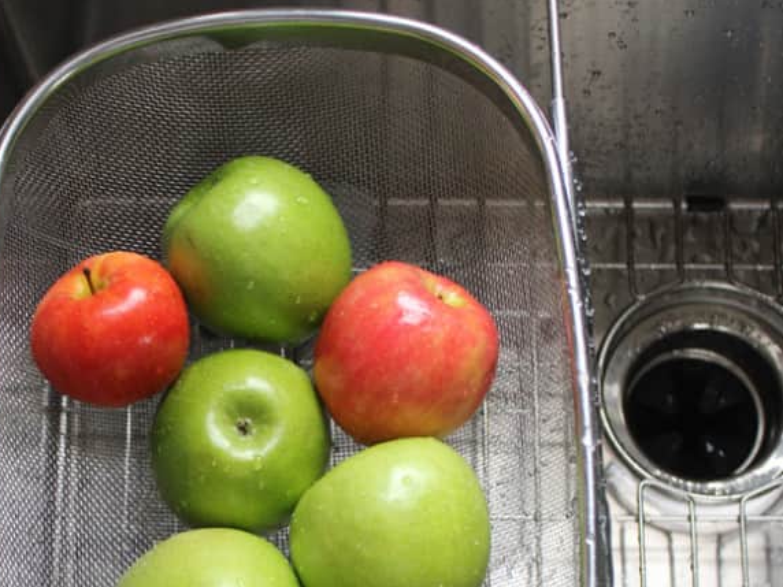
the red apple at column 403, row 355 distance from viewpoint (centimetres) = 84
the stainless steel rim at column 587, row 431 depth (centimetres) = 81
the green apple at column 392, row 538 camera depth (centimetres) = 81
